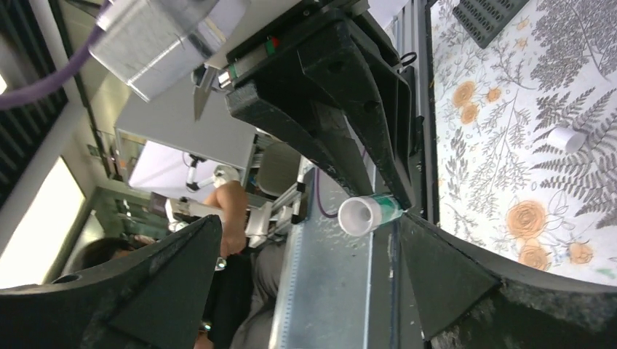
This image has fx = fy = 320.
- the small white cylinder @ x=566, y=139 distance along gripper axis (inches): 5.1
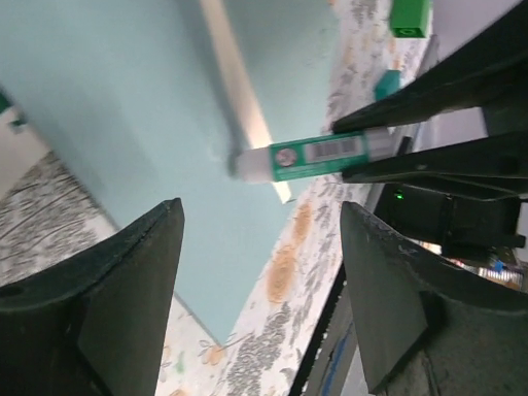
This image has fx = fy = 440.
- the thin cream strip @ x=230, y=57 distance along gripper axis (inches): 3.7
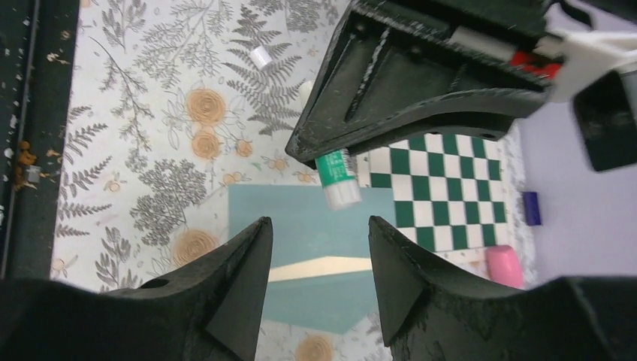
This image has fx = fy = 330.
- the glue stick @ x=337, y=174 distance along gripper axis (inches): 1.3
